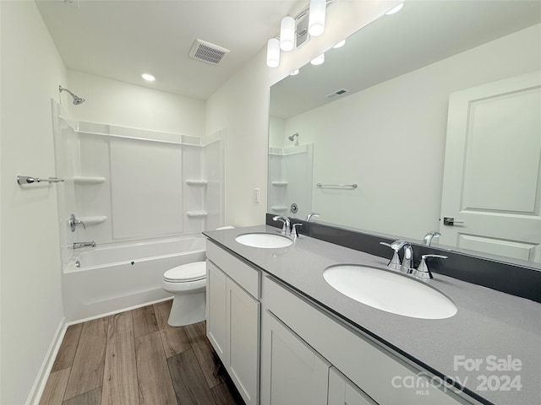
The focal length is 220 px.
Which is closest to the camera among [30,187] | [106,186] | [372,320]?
[372,320]

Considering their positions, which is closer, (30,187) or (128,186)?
(30,187)

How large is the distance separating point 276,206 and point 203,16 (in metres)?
1.46

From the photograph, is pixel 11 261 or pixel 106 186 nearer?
pixel 11 261

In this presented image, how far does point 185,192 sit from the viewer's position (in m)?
3.07

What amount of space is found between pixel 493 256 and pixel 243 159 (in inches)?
73.9

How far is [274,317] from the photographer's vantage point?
34.9 inches

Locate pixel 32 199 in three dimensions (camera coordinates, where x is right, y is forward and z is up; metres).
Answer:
(-1.45, 1.33, 0.02)

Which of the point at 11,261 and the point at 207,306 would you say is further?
the point at 207,306

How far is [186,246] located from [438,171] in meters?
2.92

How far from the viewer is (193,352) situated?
5.22 ft

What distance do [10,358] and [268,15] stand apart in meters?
2.41

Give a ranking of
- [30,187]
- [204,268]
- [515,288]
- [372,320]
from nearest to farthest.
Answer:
[372,320] < [515,288] < [30,187] < [204,268]

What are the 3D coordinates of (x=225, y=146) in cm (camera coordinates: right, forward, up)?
(-52, 252, 65)

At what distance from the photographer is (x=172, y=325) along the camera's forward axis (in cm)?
189

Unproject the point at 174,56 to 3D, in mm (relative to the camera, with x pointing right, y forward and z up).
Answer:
(-886, 2018, 1347)

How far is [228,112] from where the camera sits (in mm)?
2453

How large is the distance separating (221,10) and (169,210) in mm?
2302

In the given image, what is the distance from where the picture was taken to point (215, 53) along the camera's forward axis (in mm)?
1944

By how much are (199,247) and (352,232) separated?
2.36 m

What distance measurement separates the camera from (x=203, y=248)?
2.92 meters

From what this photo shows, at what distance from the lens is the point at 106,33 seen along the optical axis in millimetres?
1721

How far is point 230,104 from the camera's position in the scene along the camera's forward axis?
242 cm
